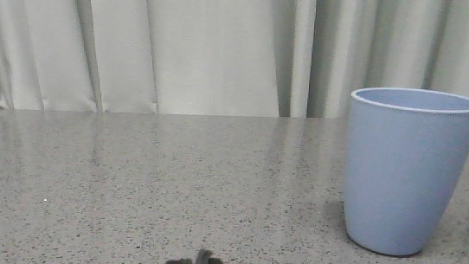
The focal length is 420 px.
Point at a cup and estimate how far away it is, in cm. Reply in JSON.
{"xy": [408, 134], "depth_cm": 25.3}
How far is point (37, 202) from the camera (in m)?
0.368
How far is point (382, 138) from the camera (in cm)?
26.4
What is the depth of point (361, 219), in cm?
30.1
